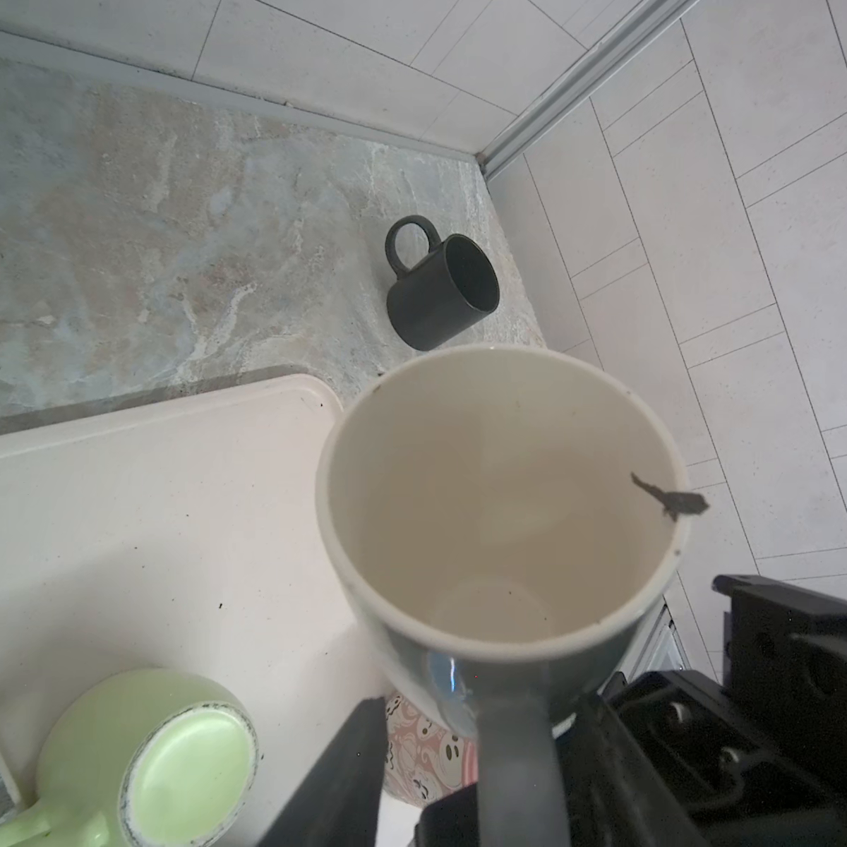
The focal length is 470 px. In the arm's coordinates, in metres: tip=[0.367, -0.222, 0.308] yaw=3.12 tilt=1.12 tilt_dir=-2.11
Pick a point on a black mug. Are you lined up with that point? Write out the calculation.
Black mug: at (442, 293)
Where the gripper would land if it went straight down: (475, 724)
Gap right in the picture ≈ 0.165 m (as if seen from straight overhead; perspective puts the point's pixel left of the landing spot)
Gap up in the picture ≈ 0.338 m
Picture right, in the arm's axes = (cos(yaw), sin(yaw)) = (cos(3.12), sin(3.12)) = (-1.000, 0.022)
Picture up, in the arm's axes = (-sin(yaw), cos(yaw)) = (-0.022, -1.000)
Move = gap right · picture right + gap up · picture up = 0.165 · (-1.000, 0.022) + 0.338 · (-0.022, -1.000) = (-0.172, -0.334) m
New position = tip + move = (0.367, -0.222) + (-0.172, -0.334) = (0.195, -0.556) m
Distance to move = √((-0.172)² + (-0.334)²) = 0.376 m
Lined up (within 0.02 m)? 0.376 ≥ 0.02, so no
